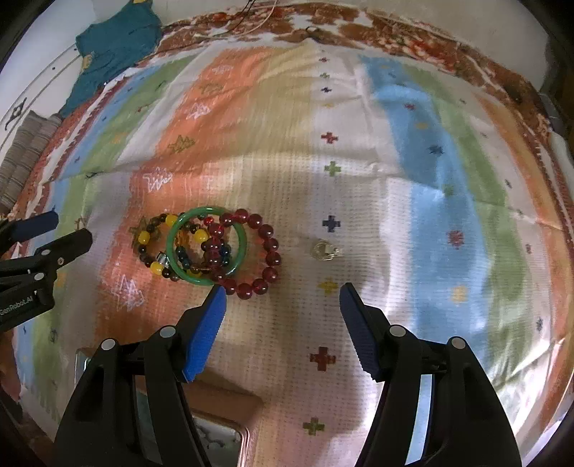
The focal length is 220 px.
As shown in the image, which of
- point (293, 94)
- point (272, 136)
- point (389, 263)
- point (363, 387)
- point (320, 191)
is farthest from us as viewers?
point (293, 94)

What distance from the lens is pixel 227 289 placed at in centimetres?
17.0

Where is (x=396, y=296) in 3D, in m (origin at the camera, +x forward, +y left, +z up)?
(0.168, -0.095, -0.053)

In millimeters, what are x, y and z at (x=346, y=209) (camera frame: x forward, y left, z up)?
(199, -56, 24)

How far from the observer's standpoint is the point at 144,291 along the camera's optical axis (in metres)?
0.178

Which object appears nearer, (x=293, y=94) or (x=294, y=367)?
(x=294, y=367)

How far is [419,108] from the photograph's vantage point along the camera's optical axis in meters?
0.272

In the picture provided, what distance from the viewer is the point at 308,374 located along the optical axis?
5.71 inches

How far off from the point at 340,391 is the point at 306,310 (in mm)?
72

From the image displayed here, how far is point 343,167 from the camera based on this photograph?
210 millimetres

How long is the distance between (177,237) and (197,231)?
0.021 metres

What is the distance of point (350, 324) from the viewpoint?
0.100 m

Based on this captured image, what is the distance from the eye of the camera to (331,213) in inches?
7.88

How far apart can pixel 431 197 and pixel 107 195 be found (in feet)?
1.286

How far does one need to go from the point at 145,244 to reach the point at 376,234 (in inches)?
8.94

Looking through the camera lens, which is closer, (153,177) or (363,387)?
(363,387)

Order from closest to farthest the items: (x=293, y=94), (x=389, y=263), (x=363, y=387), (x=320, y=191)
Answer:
(x=363, y=387), (x=389, y=263), (x=320, y=191), (x=293, y=94)

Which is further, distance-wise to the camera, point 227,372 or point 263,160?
point 263,160

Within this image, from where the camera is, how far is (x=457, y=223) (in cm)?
19.0

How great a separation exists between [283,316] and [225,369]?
6.8cm

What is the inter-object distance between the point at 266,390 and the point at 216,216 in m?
0.165

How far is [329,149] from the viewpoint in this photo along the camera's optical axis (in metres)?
0.228

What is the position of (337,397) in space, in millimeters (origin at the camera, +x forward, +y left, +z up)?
(131, -38, -122)
